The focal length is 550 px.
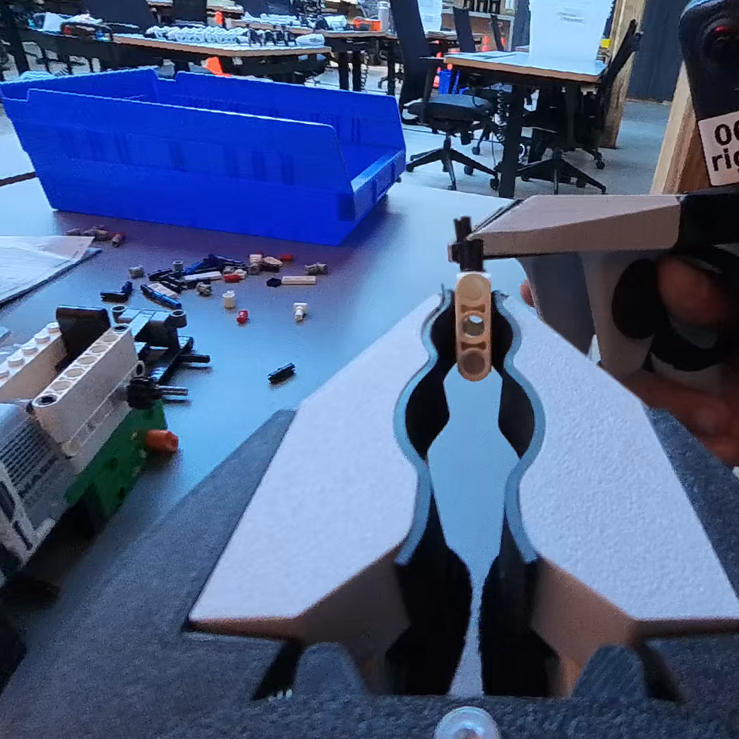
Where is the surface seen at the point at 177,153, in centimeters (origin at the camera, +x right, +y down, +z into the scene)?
(-14.7, -17.8, 49.0)

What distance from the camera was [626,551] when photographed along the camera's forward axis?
6.7cm

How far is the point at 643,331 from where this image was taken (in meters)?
0.168

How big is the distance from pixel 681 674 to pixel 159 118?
20.28 inches

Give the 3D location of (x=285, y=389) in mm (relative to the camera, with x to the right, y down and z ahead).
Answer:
(-40, 10, 319)

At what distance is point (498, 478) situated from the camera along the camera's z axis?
25.4 centimetres

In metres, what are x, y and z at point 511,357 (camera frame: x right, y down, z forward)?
(0.029, -0.003, 0.106)

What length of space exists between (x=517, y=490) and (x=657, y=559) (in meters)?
0.021

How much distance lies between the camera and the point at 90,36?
284.1cm

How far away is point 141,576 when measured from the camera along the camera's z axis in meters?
0.076

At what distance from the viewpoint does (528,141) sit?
12.092ft

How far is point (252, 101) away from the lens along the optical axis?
0.648 meters

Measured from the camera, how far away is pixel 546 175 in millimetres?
3529

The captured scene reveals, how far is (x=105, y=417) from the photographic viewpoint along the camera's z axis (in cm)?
23.4
